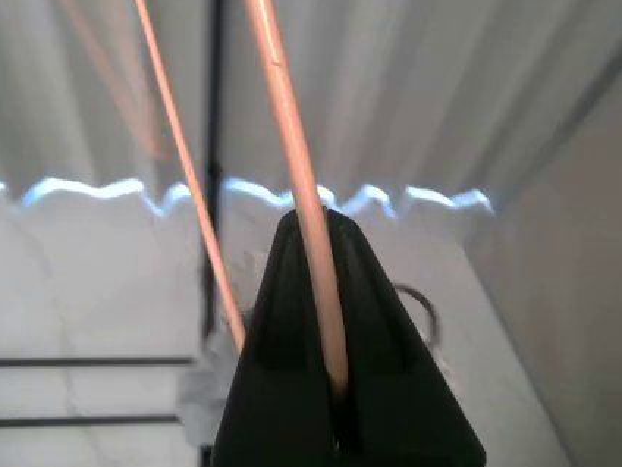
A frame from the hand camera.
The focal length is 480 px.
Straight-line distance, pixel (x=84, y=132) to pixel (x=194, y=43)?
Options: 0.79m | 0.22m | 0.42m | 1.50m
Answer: 0.42m
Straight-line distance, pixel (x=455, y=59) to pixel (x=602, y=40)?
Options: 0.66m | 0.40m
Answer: 0.40m
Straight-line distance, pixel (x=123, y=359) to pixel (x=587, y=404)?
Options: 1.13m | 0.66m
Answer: 1.13m
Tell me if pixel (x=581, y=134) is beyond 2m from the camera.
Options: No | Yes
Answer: No
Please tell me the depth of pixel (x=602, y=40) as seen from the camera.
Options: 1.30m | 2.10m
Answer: 1.30m
